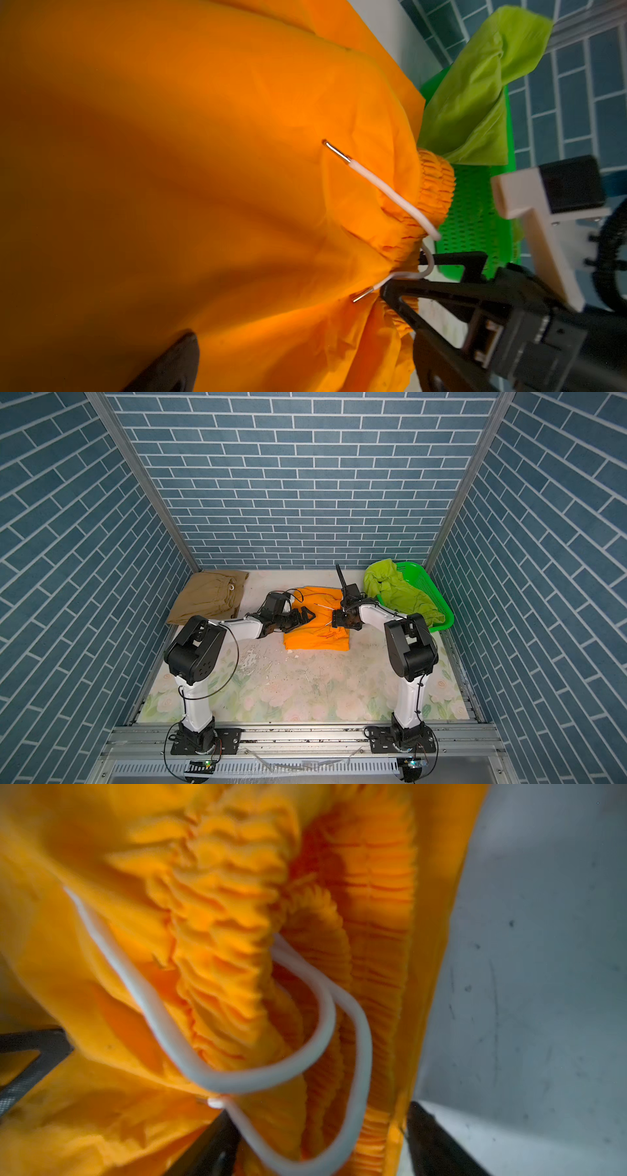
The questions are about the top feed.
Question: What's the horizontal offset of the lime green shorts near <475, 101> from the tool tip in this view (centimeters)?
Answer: right by 19.8 cm

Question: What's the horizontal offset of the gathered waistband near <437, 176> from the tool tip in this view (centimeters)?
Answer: right by 11.0 cm

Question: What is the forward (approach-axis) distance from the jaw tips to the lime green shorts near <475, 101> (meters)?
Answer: 0.214 m

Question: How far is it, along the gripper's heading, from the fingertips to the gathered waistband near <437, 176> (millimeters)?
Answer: 108 mm

